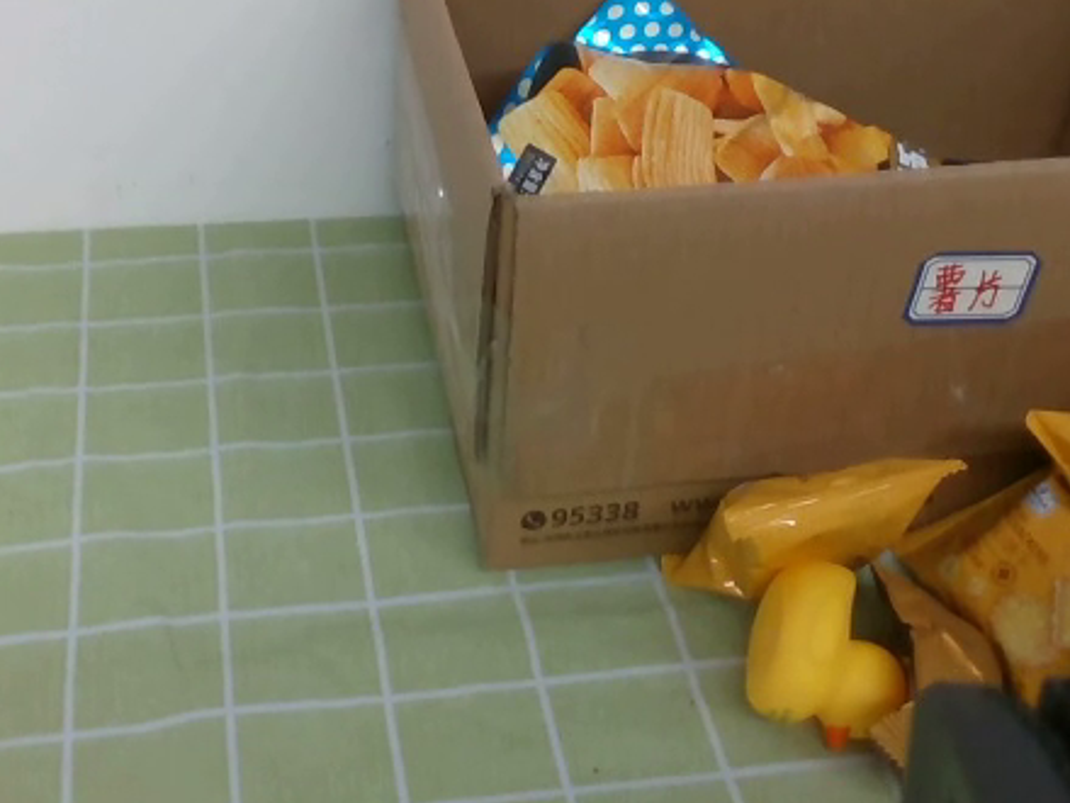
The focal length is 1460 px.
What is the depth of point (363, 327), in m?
0.60
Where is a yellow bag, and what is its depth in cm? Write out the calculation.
Location: (842, 517)
Endpoints: (663, 572), (964, 467)
Size in the image = √((964 − 663)² + (572 − 467)²) = 319 px
Real size ≈ 10.4 cm
Depth = focal length × real size ÷ size in the image = 1460 × 10.4 ÷ 319 = 47.6 cm
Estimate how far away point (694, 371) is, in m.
0.44
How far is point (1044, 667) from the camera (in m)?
0.45
